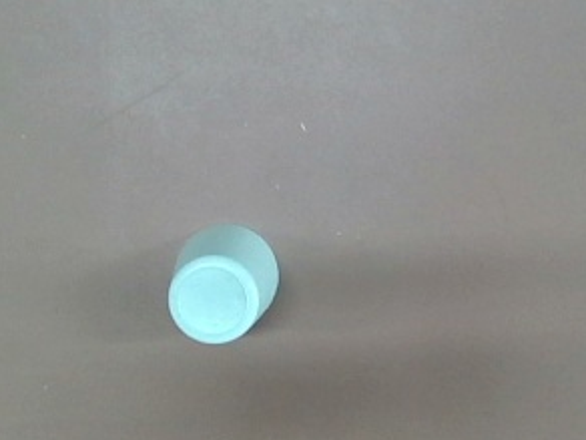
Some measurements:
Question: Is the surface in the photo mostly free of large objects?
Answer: Yes, the surface is mostly bare.

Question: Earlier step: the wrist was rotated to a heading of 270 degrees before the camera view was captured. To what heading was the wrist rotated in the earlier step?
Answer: The wrist was rotated to a heading of 270 degrees.

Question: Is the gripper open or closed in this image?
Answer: Not visible in the image.

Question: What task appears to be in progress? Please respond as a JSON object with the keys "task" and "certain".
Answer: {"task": "unclear; possibly approaching or manipulating the light teal cup-like object", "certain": false}

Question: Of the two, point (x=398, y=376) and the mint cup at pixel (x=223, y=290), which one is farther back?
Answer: point (x=398, y=376)

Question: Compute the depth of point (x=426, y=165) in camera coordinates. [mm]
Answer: 553 millimetres

